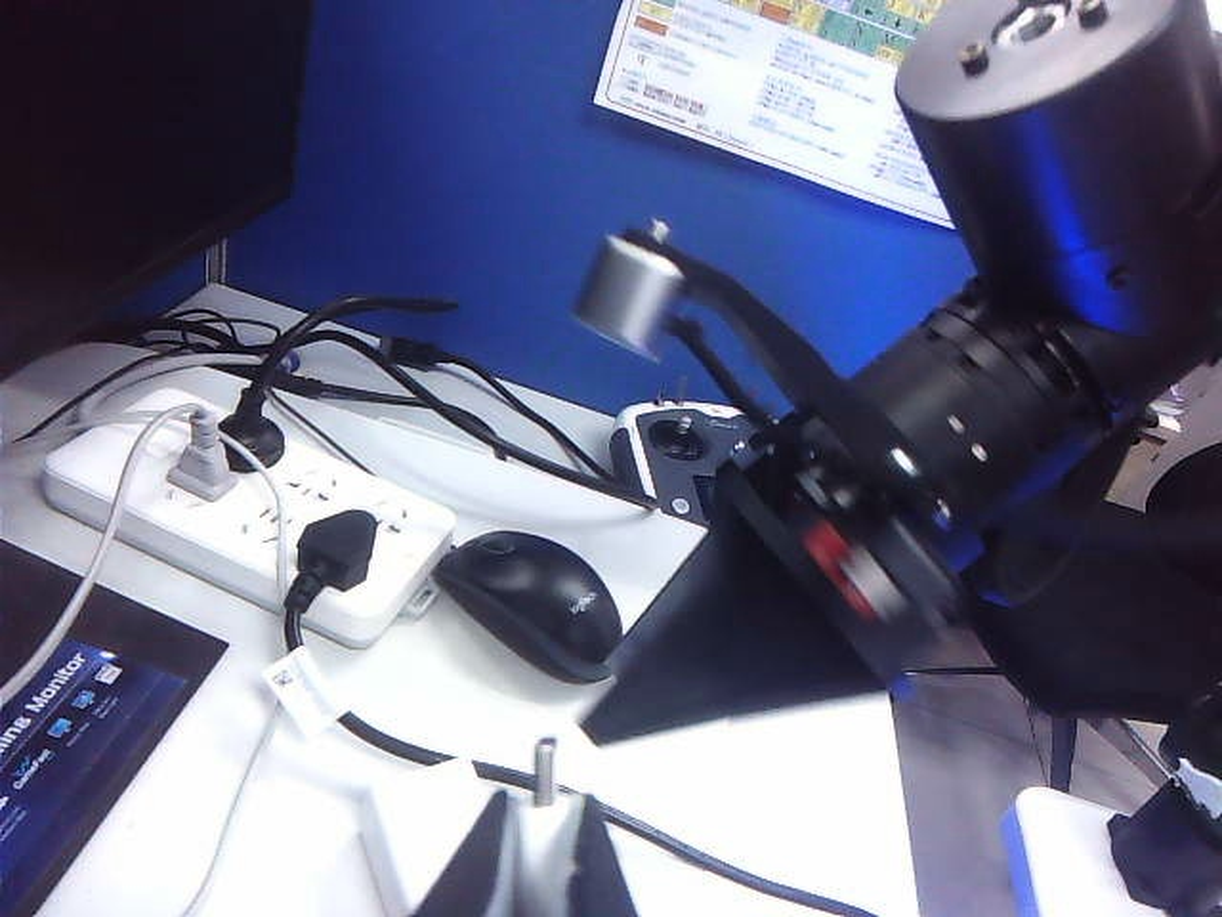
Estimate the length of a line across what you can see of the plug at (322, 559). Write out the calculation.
Actual span: about 3.2 cm
Endpoints: (297, 554), (366, 570)
Span in the image = sqrt((366 - 297)^2 + (570 - 554)^2) = 71 px
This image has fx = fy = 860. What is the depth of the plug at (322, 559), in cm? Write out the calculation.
Distance = focal length * actual span / span in the image = 860 * 3.2 / 71 = 38.8 cm
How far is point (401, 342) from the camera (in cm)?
72.8
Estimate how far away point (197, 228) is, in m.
0.386
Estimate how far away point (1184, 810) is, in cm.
47.9
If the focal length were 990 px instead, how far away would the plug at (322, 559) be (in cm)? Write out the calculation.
Distance = focal length * actual span / span in the image = 990 * 3.2 / 71 = 44.6 cm
